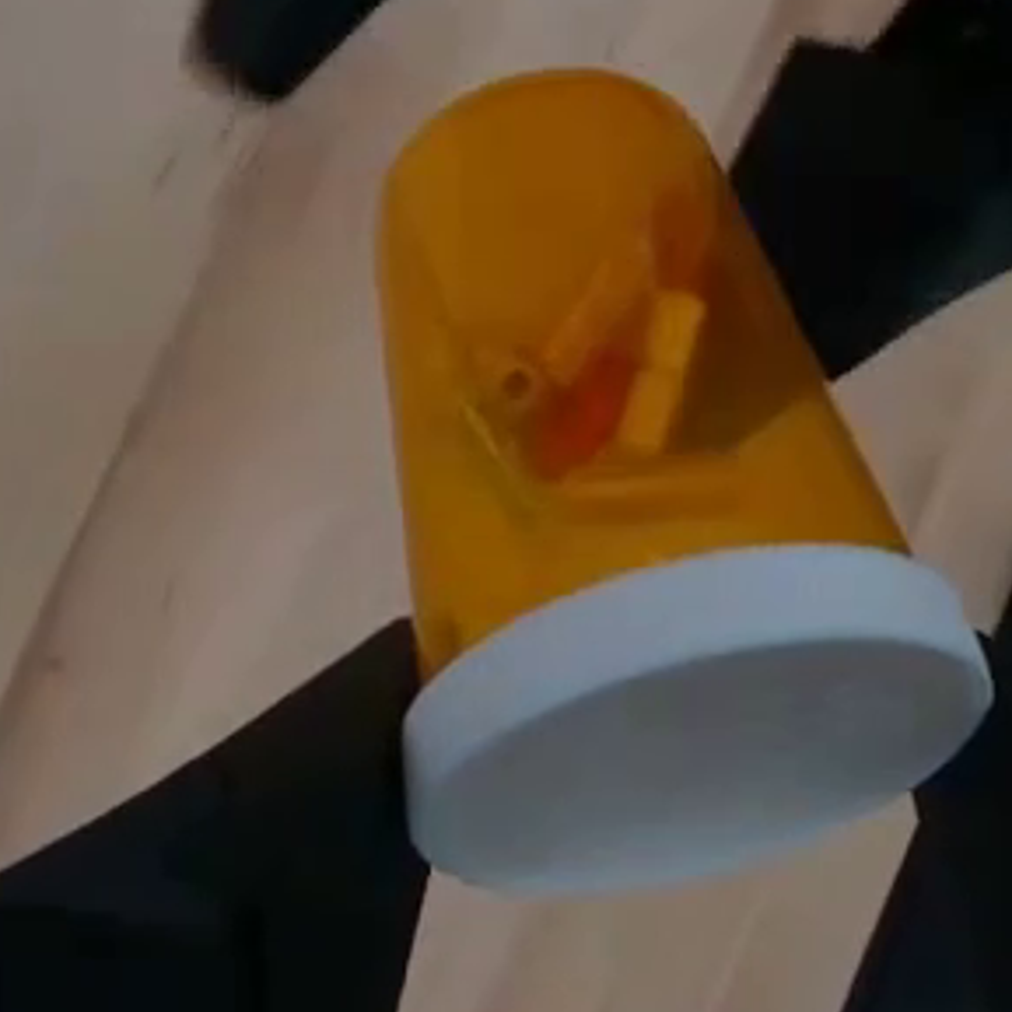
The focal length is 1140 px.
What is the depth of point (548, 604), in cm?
7.8
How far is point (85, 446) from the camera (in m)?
0.331
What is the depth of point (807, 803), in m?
0.095
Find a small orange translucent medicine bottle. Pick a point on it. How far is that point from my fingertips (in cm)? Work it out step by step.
Where the fingertips would meet: at (683, 677), depth ~ 11.0 cm
Small orange translucent medicine bottle: at (705, 681), depth ~ 7.6 cm
Forward = object depth - fingertip depth = 7.6 - 11.0 = -3.4 cm
Right of the fingertips ~ -0.2 cm
Down from the fingertips ~ -0.6 cm
Straight-line distance = sqrt(forward**2 + right**2 + down**2) = sqrt((-3.4)**2 + (-0.2)**2 + (-0.6)**2) = 3.5 cm
